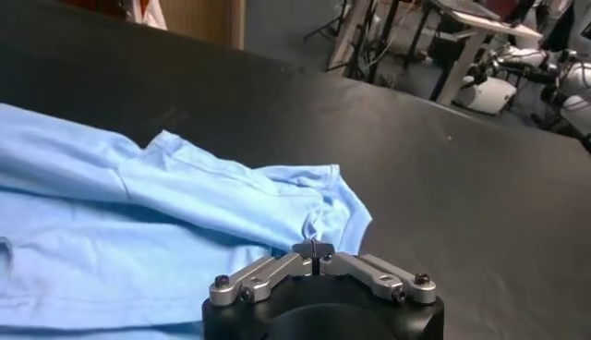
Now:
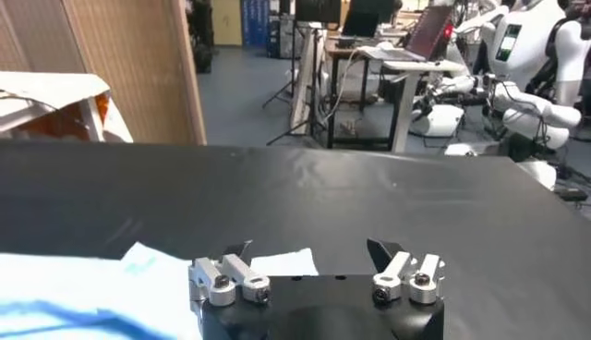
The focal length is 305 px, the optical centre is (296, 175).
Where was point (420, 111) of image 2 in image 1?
[473, 78]
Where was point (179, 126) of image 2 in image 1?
[216, 39]
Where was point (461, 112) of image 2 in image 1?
[513, 90]
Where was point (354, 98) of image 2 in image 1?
[401, 51]
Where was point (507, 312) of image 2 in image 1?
[547, 287]
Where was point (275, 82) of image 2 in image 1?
[322, 15]
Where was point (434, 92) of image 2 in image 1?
[494, 61]
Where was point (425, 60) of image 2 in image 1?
[499, 19]
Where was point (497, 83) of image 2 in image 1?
[575, 62]
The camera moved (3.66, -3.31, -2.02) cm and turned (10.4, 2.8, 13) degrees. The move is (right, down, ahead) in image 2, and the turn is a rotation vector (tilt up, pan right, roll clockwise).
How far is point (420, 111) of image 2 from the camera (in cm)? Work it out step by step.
Match in image 1: (473, 78)
Lens distortion: small
With the camera's turn undone = (473, 78) rotated by (-10.4, -2.8, -13) degrees = (428, 105)
Shift in x = 428 - 420 = 8 px, too small to triangulate
Depth ≈ 178.6 cm
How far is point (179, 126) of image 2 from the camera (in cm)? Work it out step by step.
Match in image 1: (216, 39)
Lens distortion: small
With the camera's turn undone = (216, 39) rotated by (-10.4, -2.8, -13) degrees = (183, 121)
Shift in y = 121 - 126 = -5 px, too small to triangulate
Depth ≈ 200.3 cm
